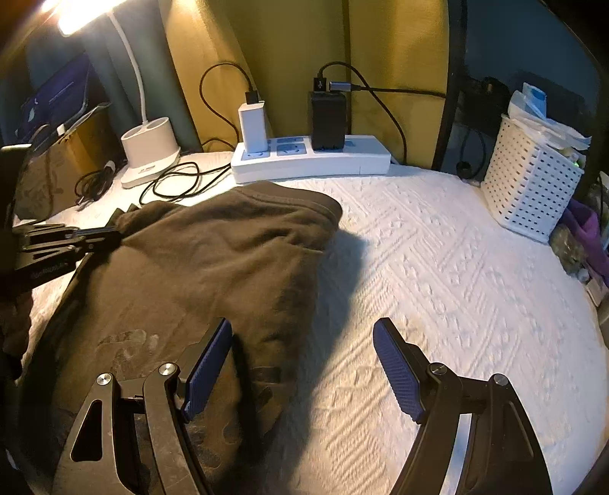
quick q: the olive-brown garment @ x=213, y=267 under 3 in from the cam? Return a boolean.
false
Distance from camera: which is greater, the white power strip @ x=310, y=162 or the bench @ x=457, y=274? Reply in plain English.
Looks like the white power strip.
distance camera the black charger @ x=328, y=116
Reply in plain English.
Roughly 9.0 in.
How far off is the surface at x=143, y=289 from whoever took this picture? Reply in plain English.
Close to 6.0 in.
